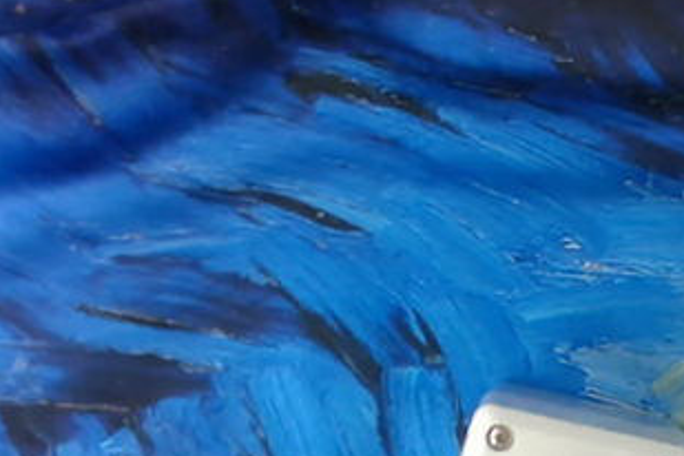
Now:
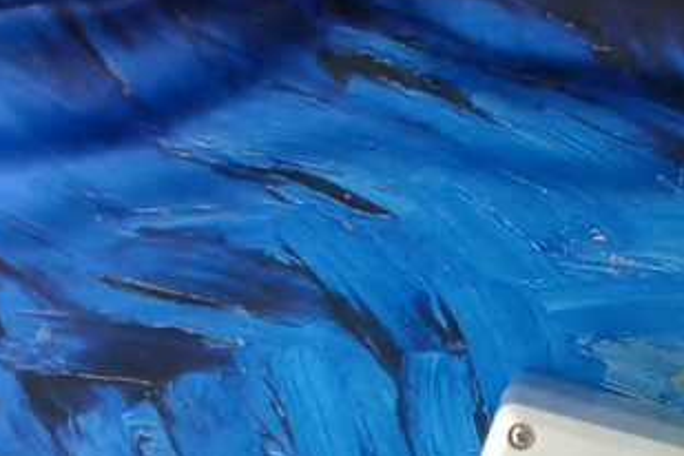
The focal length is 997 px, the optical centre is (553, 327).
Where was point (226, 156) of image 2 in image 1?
[198, 180]
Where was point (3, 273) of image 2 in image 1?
out of view
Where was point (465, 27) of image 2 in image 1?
[431, 44]
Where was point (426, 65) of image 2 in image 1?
[392, 82]
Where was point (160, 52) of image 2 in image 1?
[129, 82]
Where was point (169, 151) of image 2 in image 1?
[140, 178]
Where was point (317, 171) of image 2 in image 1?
[288, 192]
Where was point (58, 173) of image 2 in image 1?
[31, 205]
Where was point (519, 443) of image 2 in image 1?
[497, 445]
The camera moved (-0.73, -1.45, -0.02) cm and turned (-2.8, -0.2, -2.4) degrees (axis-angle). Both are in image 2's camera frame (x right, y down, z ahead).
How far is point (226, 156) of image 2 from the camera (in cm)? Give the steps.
Same point in image 1: (198, 180)
Lens distortion: small
Corrected for the turn = (198, 180) rotated by (2.8, 0.2, 2.4) degrees = (206, 115)
Disparity in y = 115 - 156 = -41 px
Pixels from centre = 115 - 327 = -212 px
Depth = (focal length · move down - pixels from centre · move ahead) / disparity = (997 · (-1.45) - (-212) · (-0.02)) / (-41) = (-1445.65 - 4.24) / (-41) = -1449.89 / (-41) = 35.4 cm
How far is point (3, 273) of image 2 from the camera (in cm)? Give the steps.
Same point in image 1: out of view, so can't triangulate
Depth ≈ 36.9 cm
